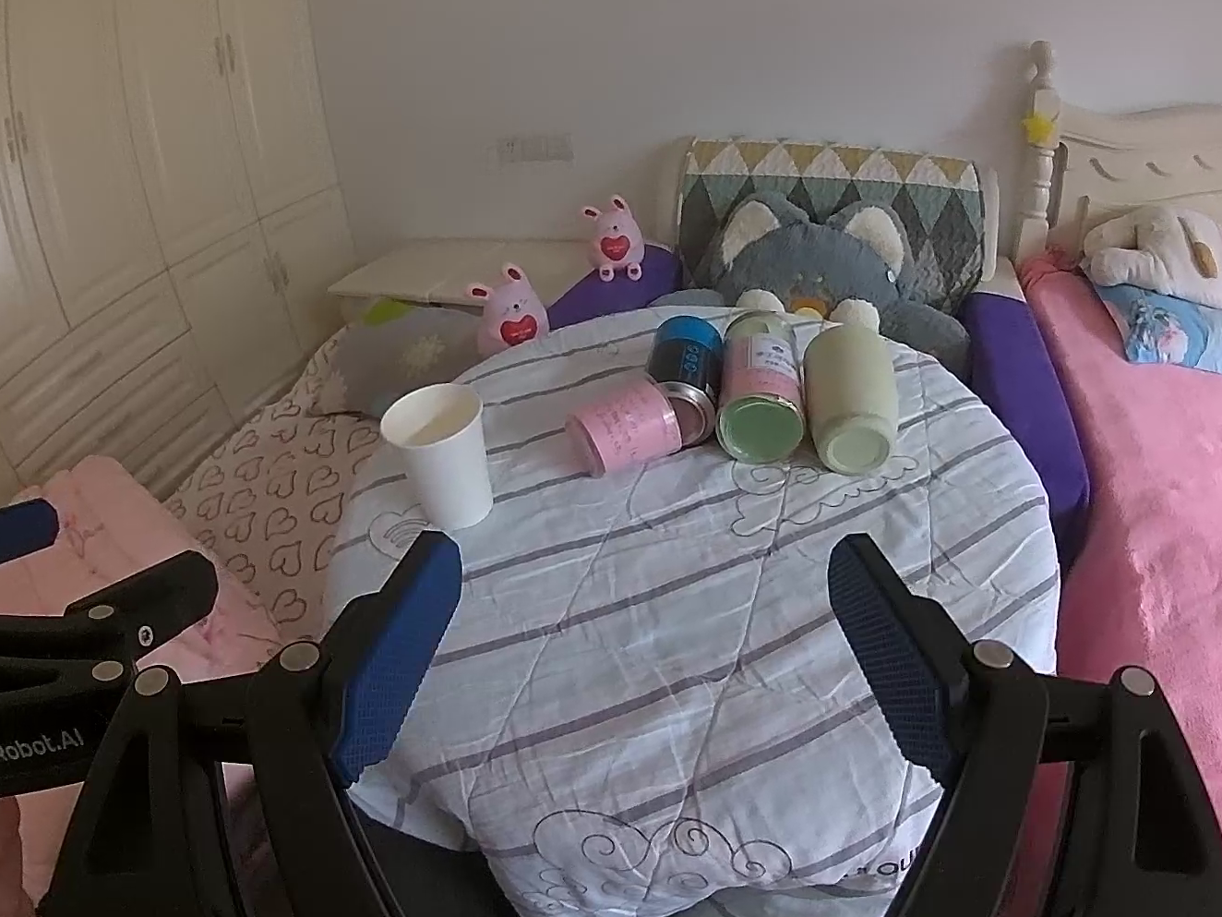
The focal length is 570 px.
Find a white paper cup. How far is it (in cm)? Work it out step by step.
Pixel: (434, 424)
Opposite edges: (416, 391), (486, 516)
Apparent size = √((486 − 416)² + (516 − 391)²) = 143 px
Actual size ≈ 10.4 cm
Depth = focal length × actual size ÷ apparent size = 570 × 10.4 ÷ 143 = 41.5 cm
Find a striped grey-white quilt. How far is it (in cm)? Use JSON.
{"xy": [644, 716], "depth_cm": 26.7}
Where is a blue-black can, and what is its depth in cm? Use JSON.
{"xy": [686, 362], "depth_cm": 45.2}
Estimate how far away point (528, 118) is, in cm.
147.4
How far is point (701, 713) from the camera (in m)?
0.27
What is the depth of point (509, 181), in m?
1.62
